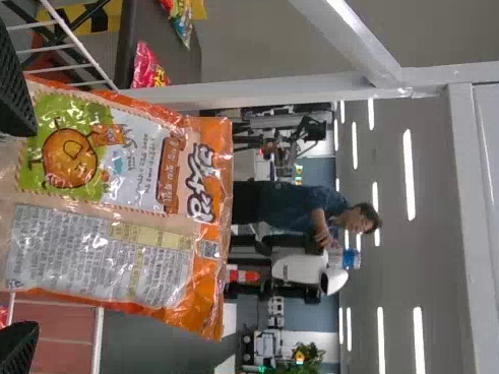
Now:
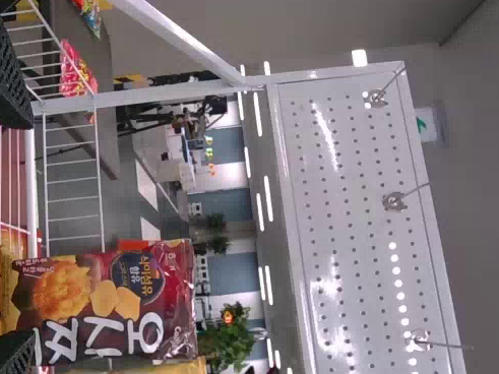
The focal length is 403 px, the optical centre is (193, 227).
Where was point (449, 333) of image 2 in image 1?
out of view
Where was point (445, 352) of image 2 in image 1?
out of view
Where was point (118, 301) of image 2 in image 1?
out of view
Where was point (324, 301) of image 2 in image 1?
out of view
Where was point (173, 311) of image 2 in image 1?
out of view
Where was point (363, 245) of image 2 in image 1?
out of view
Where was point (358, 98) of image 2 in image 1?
out of view
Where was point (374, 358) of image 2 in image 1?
out of view
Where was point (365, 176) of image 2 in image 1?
out of view
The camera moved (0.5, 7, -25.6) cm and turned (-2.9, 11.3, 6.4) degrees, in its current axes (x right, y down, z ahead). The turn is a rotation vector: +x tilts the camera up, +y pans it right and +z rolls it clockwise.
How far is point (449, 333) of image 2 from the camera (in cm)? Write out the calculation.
Same point in image 1: out of view, so can't triangulate
Estimated depth: about 48.5 cm
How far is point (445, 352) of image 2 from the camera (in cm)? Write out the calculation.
Same point in image 1: out of view, so can't triangulate
Estimated depth: about 48.5 cm
